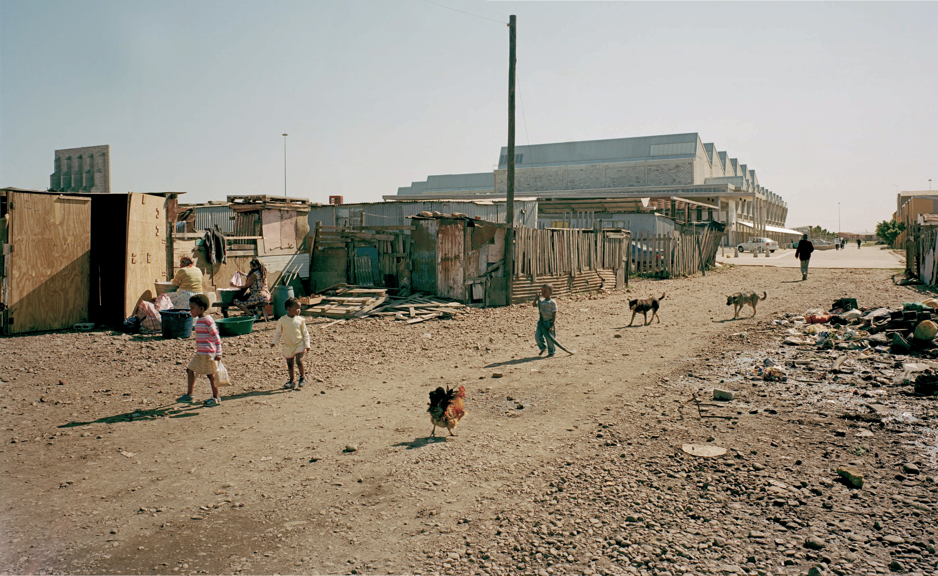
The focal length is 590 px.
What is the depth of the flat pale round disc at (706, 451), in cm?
510.5
